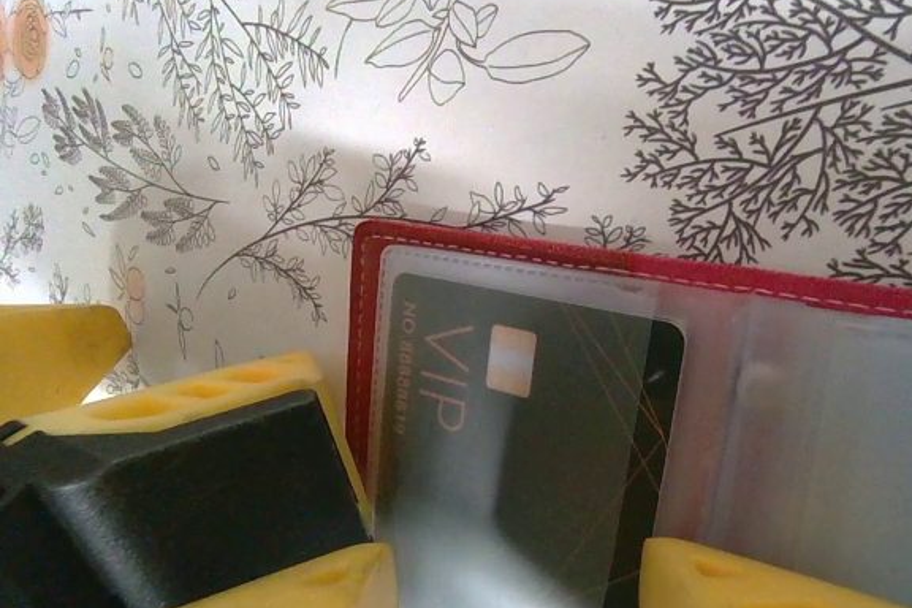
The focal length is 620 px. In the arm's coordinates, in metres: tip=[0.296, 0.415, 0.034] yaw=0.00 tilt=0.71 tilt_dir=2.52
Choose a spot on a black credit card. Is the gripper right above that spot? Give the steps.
Black credit card: pixel (539, 414)
Spot straight below the gripper: (565, 539)
Error right in the image ≈ -0.005 m
Error up in the image ≈ 0.021 m
Image right, in the arm's axes = (cos(yaw), sin(yaw)) = (cos(0.00), sin(0.00)) = (1.000, 0.000)
Image up, in the arm's axes = (-sin(yaw), cos(yaw)) = (0.000, 1.000)
Move = error right × image right + error up × image up = -0.005 × (1.000, 0.000) + 0.021 × (0.000, 1.000) = (-0.005, 0.021) m
New position = tip + move = (0.296, 0.415) + (-0.005, 0.021) = (0.291, 0.436) m
Distance to move = √((-0.005)² + 0.021²) = 0.022 m
Lined up (within 0.02 m)? 0.022 ≥ 0.02, so no
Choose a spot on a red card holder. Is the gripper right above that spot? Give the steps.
Red card holder: pixel (792, 282)
Spot straight below the gripper: (565, 539)
Error right in the image ≈ 0.035 m
Error up in the image ≈ 0.042 m
Image right, in the arm's axes = (cos(yaw), sin(yaw)) = (cos(0.00), sin(0.00)) = (1.000, 0.000)
Image up, in the arm's axes = (-sin(yaw), cos(yaw)) = (0.000, 1.000)
Move = error right × image right + error up × image up = 0.035 × (1.000, 0.000) + 0.042 × (0.000, 1.000) = (0.035, 0.042) m
New position = tip + move = (0.296, 0.415) + (0.035, 0.042) = (0.331, 0.457) m
Distance to move = √(0.035² + 0.042²) = 0.055 m
Lined up (within 0.02 m)? 0.055 ≥ 0.02, so no
